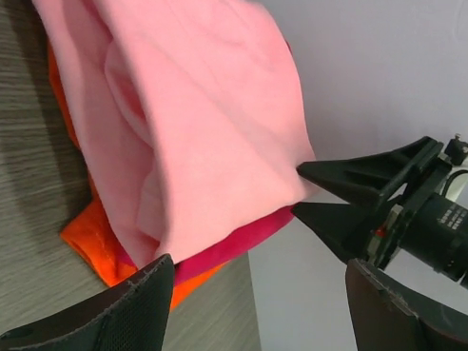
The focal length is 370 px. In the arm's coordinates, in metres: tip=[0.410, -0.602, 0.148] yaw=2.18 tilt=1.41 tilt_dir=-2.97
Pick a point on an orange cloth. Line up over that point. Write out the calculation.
Orange cloth: at (89, 235)
Going straight down, the gripper lands at: (42, 274)
Error right in the image ≈ 0.018 m
Error up in the image ≈ 0.023 m
Image right, in the arm's axes = (cos(yaw), sin(yaw)) = (cos(2.18), sin(2.18)) = (-0.572, 0.820)
Image up, in the arm's axes = (-sin(yaw), cos(yaw)) = (-0.820, -0.572)
Move = error right * image right + error up * image up = 0.018 * (-0.572, 0.820) + 0.023 * (-0.820, -0.572) = (-0.029, 0.002) m
Target = tip + move = (0.410, -0.602) + (-0.029, 0.002) = (0.381, -0.600) m
Distance to move = sqrt((-0.029)^2 + 0.002^2) = 0.029 m
Already lined up (within 0.02 m)? 0.029 >= 0.02, so no
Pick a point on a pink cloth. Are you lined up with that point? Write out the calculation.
Pink cloth: at (180, 79)
Going straight down, the gripper lands at: (42, 274)
Error right in the image ≈ 0.003 m
Error up in the image ≈ 0.098 m
Image right, in the arm's axes = (cos(yaw), sin(yaw)) = (cos(2.18), sin(2.18)) = (-0.572, 0.820)
Image up, in the arm's axes = (-sin(yaw), cos(yaw)) = (-0.820, -0.572)
Move = error right * image right + error up * image up = 0.003 * (-0.572, 0.820) + 0.098 * (-0.820, -0.572) = (-0.082, -0.054) m
Target = tip + move = (0.410, -0.602) + (-0.082, -0.054) = (0.328, -0.656) m
Distance to move = sqrt((-0.082)^2 + (-0.054)^2) = 0.098 m
Lined up (within 0.02 m)? 0.098 >= 0.02, so no
